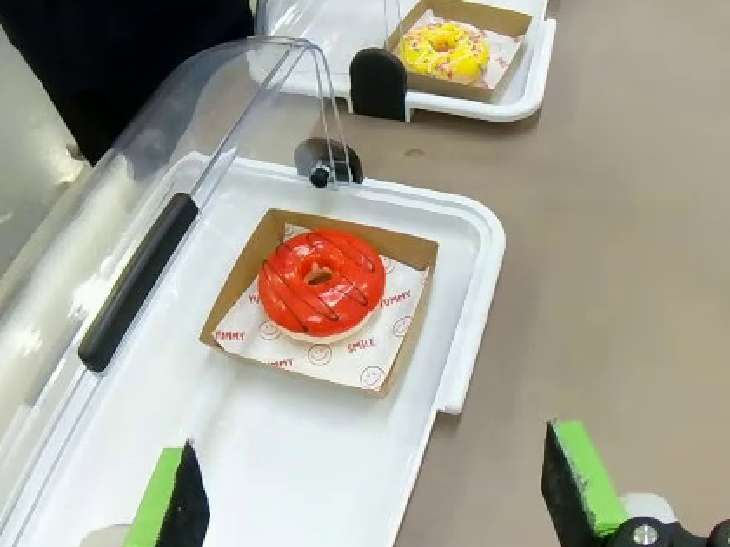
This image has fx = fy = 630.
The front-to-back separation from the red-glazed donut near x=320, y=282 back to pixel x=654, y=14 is 23 cm.
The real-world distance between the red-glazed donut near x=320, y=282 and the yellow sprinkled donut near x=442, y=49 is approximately 31 cm.
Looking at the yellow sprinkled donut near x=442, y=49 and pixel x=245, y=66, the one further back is the yellow sprinkled donut near x=442, y=49.
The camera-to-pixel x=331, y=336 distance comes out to 44 cm.
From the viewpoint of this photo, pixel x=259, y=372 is 45 cm away.
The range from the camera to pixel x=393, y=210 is 51 cm.
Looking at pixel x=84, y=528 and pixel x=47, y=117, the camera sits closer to pixel x=84, y=528.
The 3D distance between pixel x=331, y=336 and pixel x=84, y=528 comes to 23 cm.
